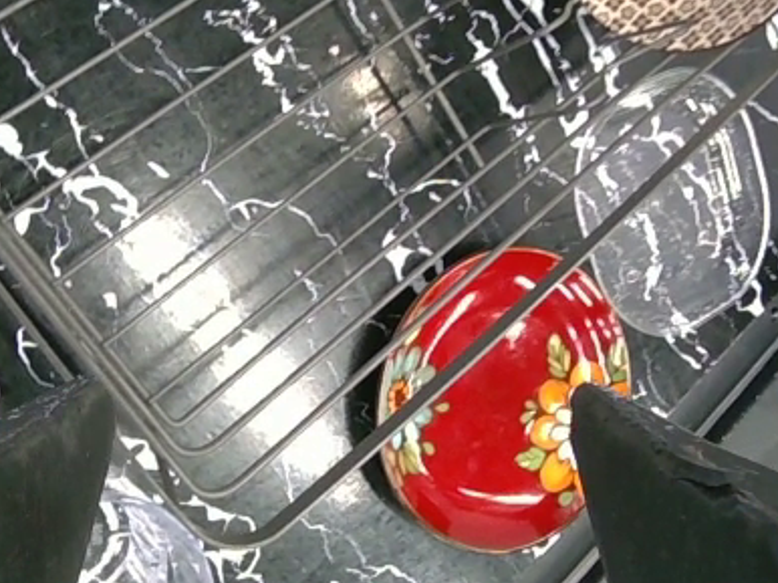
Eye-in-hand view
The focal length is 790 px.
Left or right: which way must the jaws travel to line up with the red floral plate at pixel (480, 462)?
=> It's right for the red floral plate at pixel (480, 462).
Left or right: which way must the jaws travel to line up with the rack at pixel (41, 97)?
=> It's left for the rack at pixel (41, 97).
how far do I still have to push forward to be even with the rack at pixel (41, 97)
Report lengths in metres. A rough figure will do.
=> 0.18m along the approach axis.
